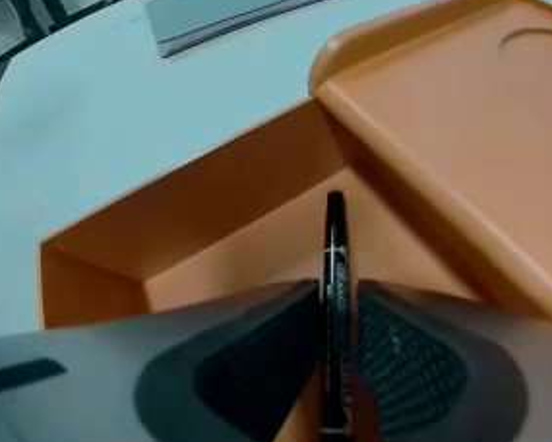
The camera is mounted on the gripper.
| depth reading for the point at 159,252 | 13.0 centimeters |
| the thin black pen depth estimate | 11.7 centimeters |
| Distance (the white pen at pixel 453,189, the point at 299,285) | no white pen in this image |
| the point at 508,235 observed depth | 5.9 centimeters |
